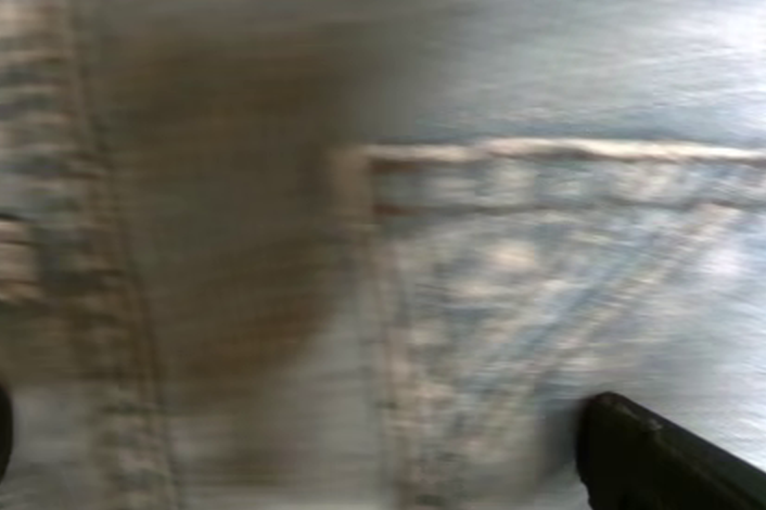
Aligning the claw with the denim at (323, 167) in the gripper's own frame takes 0.2 in right and 1.3 in up.
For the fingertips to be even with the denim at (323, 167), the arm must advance 0.8 in.
